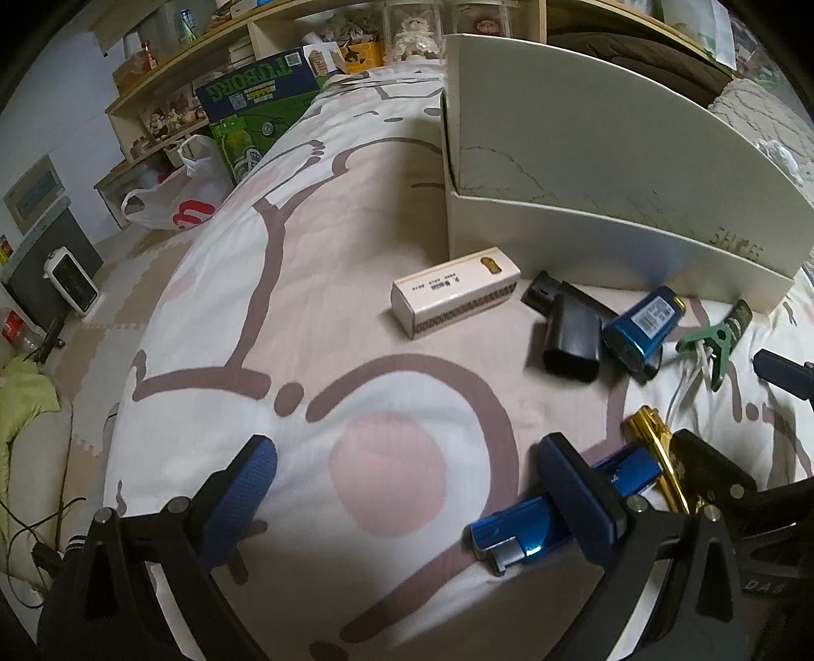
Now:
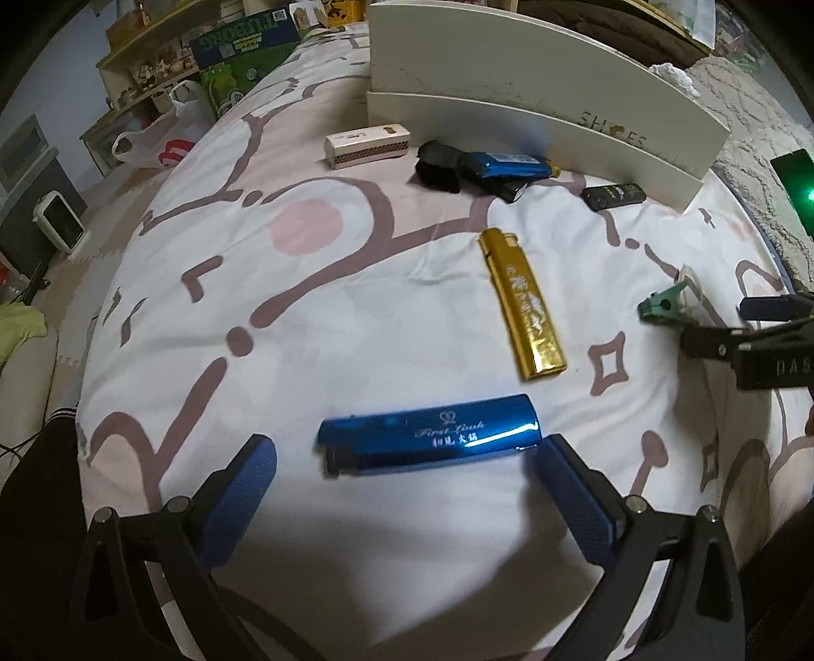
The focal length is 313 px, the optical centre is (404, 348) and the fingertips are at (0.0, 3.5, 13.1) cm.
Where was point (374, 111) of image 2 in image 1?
[462, 227]
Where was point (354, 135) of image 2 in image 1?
[442, 281]
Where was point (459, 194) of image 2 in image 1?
[594, 387]
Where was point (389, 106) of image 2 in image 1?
[485, 218]
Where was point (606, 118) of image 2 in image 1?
[735, 232]
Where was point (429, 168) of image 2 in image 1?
[567, 358]
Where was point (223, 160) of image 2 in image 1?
[232, 288]
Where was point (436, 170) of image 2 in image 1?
[576, 361]
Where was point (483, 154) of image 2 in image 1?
[631, 325]
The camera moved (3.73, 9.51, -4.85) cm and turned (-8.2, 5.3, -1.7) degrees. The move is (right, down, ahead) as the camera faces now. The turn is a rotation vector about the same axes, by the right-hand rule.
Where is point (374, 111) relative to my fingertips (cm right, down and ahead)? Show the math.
Match in image 1: (462, 227)
Lens distortion: too large to triangulate
Depth by eye ≈ 17.4 cm
Right of the camera ≈ -2.1 cm
Down from the camera ≈ -16.7 cm
Offset = (right, down, depth) - fingertips = (-2.1, -16.7, 17.4) - (0.0, 3.5, 13.1) = (-2.1, -20.2, 4.3) cm
Would closing now pinch that exact spot? no
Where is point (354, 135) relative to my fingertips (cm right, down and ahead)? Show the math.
Match in image 1: (442, 281)
Lens distortion: too large to triangulate
Depth by eye ≈ 16.9 cm
Right of the camera ≈ -3.2 cm
Down from the camera ≈ -14.0 cm
Offset = (right, down, depth) - fingertips = (-3.2, -14.0, 16.9) - (0.0, 3.5, 13.1) = (-3.2, -17.5, 3.8) cm
Would closing now pinch that exact spot? no
